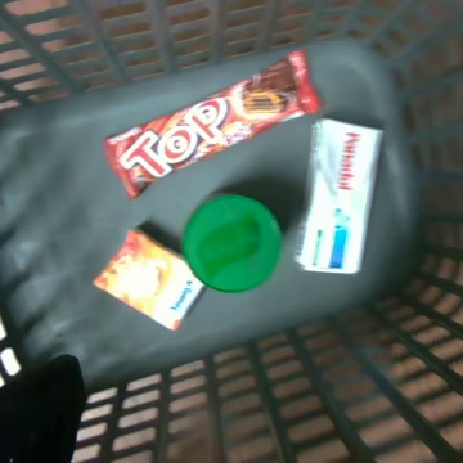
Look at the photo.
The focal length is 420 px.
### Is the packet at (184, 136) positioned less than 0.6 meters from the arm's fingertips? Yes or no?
yes

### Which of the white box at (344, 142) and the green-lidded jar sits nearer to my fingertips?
The nearer one: the green-lidded jar.

